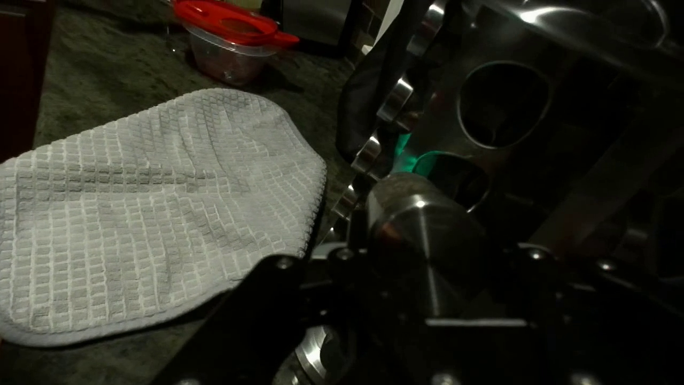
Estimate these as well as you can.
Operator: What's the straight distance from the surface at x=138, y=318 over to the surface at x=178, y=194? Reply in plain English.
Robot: It's about 166 mm.
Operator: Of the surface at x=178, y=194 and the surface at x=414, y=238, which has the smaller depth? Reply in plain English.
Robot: The surface at x=414, y=238 is nearer.
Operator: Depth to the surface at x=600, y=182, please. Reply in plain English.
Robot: It's roughly 205 mm from the lens.
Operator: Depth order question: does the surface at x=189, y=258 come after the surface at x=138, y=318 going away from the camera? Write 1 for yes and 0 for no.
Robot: 1
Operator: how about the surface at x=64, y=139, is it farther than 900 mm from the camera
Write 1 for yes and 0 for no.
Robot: 0
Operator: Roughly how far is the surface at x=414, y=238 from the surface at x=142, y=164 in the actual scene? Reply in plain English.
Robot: Close to 431 mm.
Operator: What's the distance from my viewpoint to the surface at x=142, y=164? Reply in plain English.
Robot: 472 mm.
